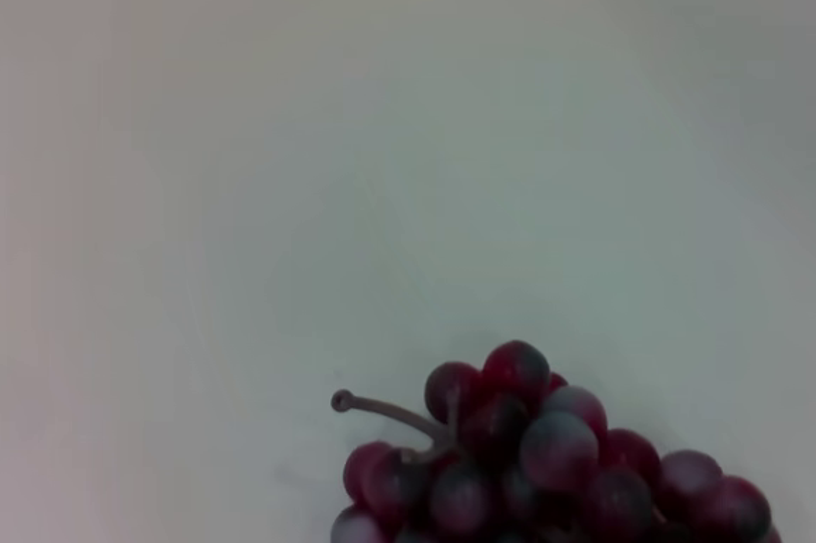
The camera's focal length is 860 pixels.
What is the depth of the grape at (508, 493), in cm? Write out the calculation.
Physical size ~ 10.4 cm
Edges: (346, 493), (761, 493)
Size in pixels = 761 - 346 = 415 px
Depth = focal length * physical size / size in pixels = 860 * 10.4 / 415 = 21.6 cm
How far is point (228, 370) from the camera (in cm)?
27.2
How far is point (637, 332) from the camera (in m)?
0.269
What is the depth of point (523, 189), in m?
0.295
